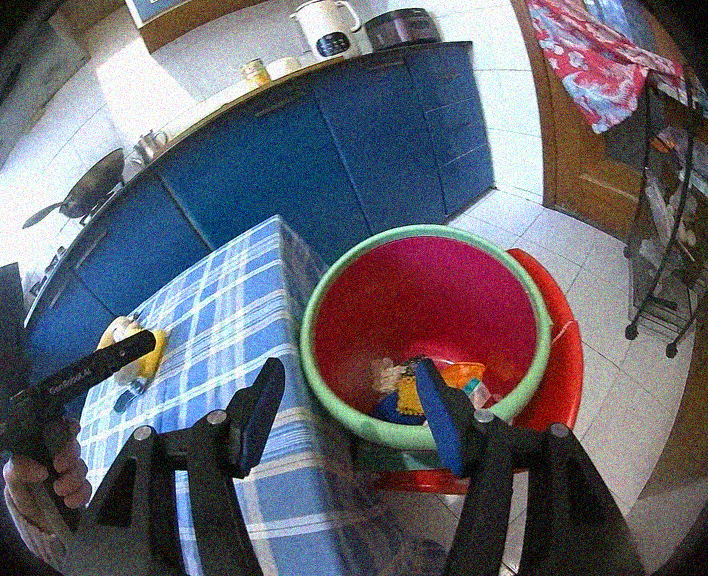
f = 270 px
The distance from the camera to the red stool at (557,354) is 21 cm.
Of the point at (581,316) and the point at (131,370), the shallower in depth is the point at (131,370).
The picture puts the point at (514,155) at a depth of 99 cm.
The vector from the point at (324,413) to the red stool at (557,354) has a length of 23 cm.
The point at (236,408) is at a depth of 8 cm.
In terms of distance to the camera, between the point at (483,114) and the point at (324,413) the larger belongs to the point at (483,114).
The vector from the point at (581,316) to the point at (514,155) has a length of 80 cm.
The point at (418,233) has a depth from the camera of 32 cm.
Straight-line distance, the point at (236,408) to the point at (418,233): 29 cm.
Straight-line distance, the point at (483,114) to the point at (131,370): 147 cm.
